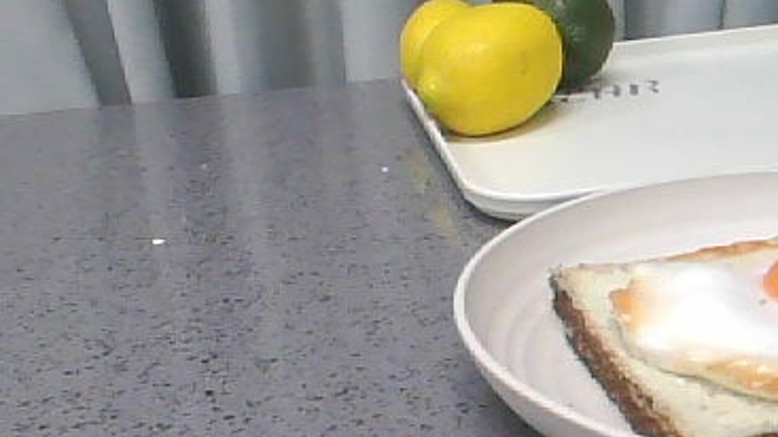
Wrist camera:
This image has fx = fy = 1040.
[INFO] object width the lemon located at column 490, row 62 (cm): 7.2
